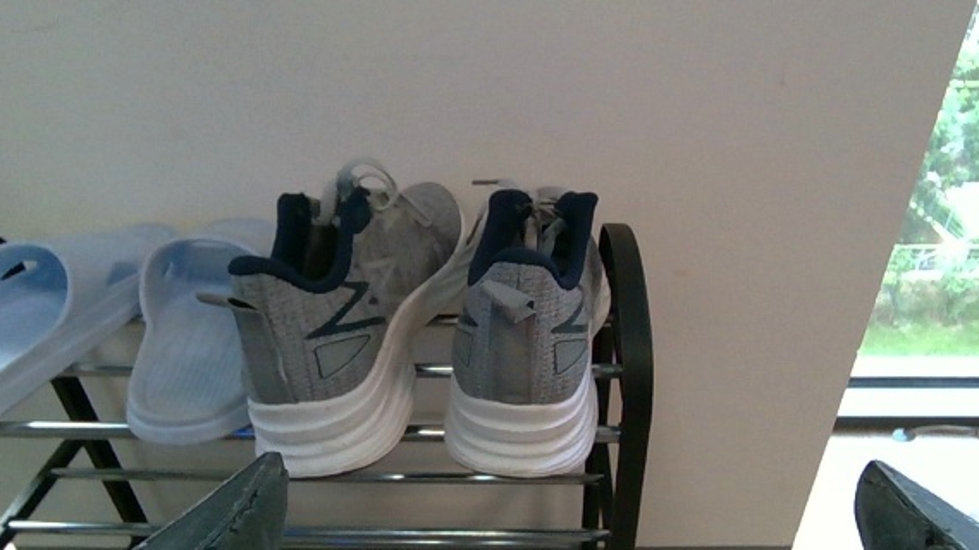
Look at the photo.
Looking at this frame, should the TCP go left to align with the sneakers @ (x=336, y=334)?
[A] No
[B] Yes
[B] Yes
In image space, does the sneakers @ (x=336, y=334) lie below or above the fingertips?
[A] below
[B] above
[B] above
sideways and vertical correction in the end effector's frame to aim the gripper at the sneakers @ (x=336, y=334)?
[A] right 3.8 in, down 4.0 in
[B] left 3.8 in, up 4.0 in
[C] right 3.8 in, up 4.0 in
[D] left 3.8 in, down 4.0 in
[D] left 3.8 in, down 4.0 in
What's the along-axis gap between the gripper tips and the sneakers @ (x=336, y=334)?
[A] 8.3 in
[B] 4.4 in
[A] 8.3 in
